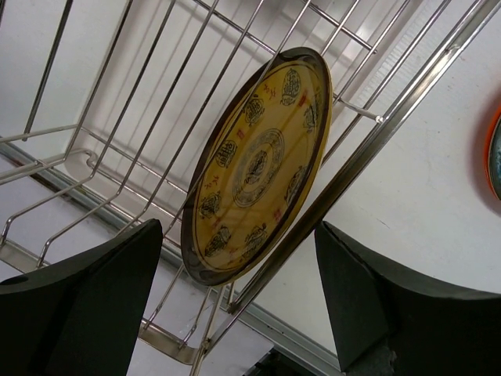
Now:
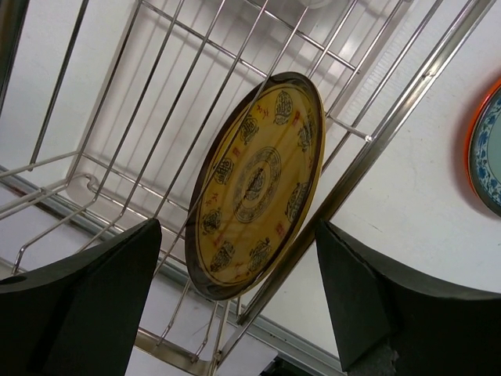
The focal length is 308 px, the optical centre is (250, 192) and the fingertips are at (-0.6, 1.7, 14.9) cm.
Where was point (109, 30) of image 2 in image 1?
out of view
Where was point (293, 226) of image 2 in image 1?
[289, 211]
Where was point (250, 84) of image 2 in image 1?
[259, 62]
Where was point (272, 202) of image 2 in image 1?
[272, 186]
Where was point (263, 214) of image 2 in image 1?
[262, 198]
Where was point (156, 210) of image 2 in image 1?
[154, 190]
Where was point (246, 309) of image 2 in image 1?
[238, 296]
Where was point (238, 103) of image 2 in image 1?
[245, 82]
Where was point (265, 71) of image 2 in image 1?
[275, 48]
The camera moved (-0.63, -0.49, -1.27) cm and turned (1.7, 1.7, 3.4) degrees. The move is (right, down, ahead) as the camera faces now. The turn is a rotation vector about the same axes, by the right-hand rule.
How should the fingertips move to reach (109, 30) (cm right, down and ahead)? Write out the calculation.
Same point in image 1: out of view, so can't triangulate
Depth by eye ≈ 26.5 cm
Right of the camera ≈ -12.3 cm
Down from the camera ≈ -14.1 cm
Offset = (right, down, depth) − fingertips = (-12.3, -14.1, 26.5) − (-0.6, 1.7, 14.9) = (-11.7, -15.8, 11.6) cm
If I closed now, would that point be between the fingertips? no
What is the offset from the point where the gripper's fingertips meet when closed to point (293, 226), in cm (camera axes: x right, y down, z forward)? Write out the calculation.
Same point in image 1: (289, 211)
Lens distortion: small, but the point shifts too little to triangulate reliably
Depth by eye ≈ 15.2 cm
Right of the camera = (x − centre x) × depth / focal length = (293 − 250) × 15.2 / 308 = 2.1 cm
Down from the camera = (y − centre y) × depth / focal length = (226 − 192) × 15.2 / 308 = 1.7 cm
Offset = (right, down, depth) − fingertips = (2.1, 1.7, 15.2) − (-0.6, 1.7, 14.9) = (2.7, 0.0, 0.3) cm
If I closed now, would that point be between the fingertips? maybe
